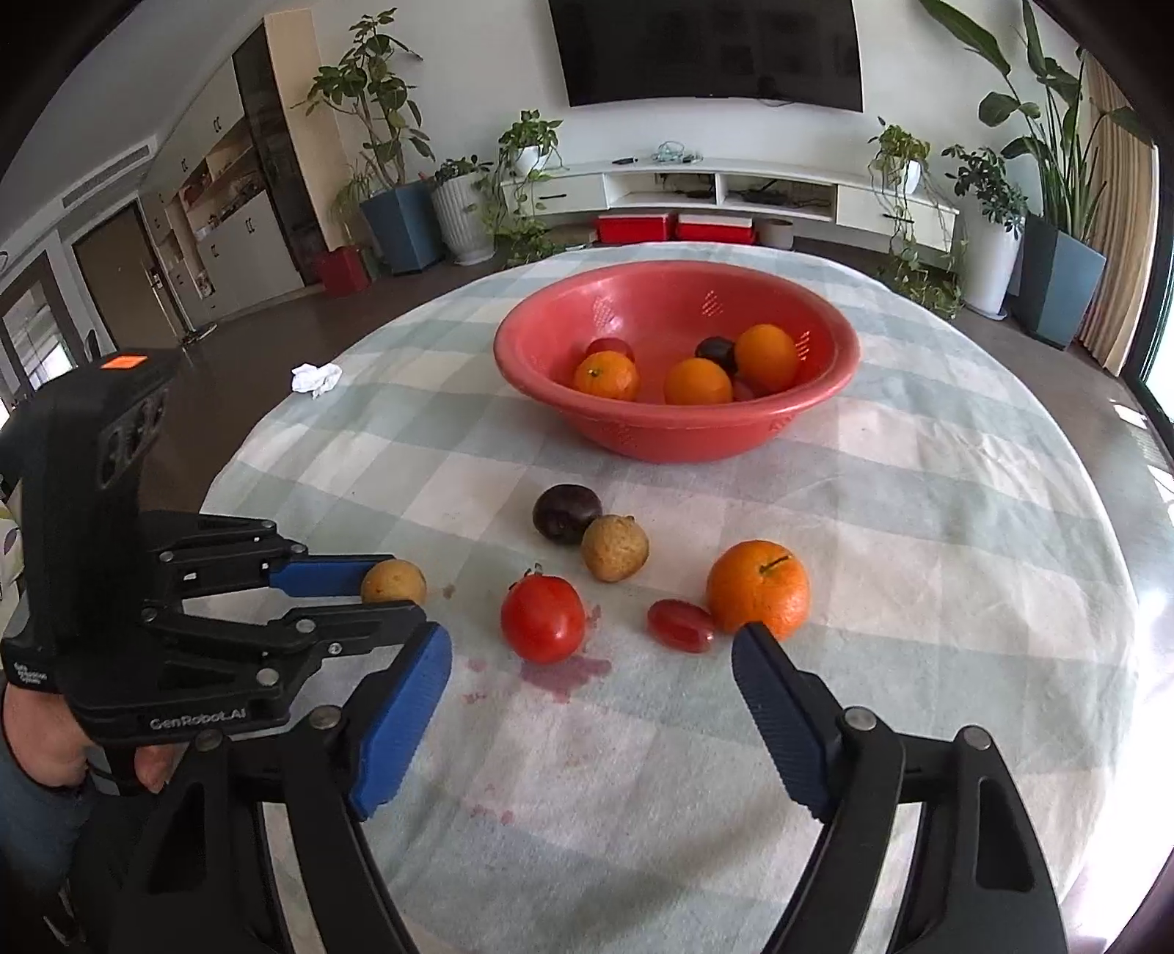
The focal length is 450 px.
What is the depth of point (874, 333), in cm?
29.4
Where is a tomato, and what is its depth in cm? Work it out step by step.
Pixel: (542, 616)
Edge pixels: (529, 662), (558, 577)
Apparent size = sqrt((558 - 529)^2 + (662 - 577)^2) = 90 px
Real size: about 3.3 cm
Depth = focal length * real size / apparent size = 450 * 3.3 / 90 = 16.5 cm
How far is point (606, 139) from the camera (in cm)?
162.9
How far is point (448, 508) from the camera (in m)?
0.229
